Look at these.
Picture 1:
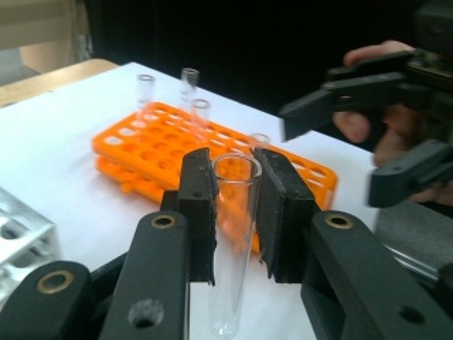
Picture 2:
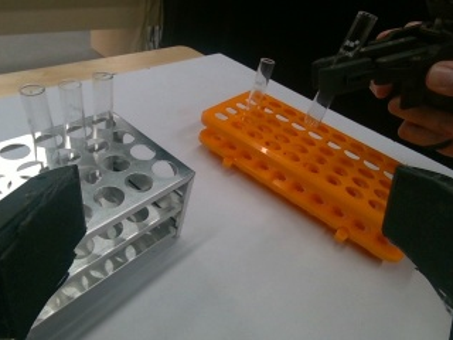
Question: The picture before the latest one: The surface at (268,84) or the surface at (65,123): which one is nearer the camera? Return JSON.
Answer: {"answer": "surface at (65,123)"}

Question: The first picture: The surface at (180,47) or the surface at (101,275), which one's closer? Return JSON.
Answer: {"answer": "surface at (101,275)"}

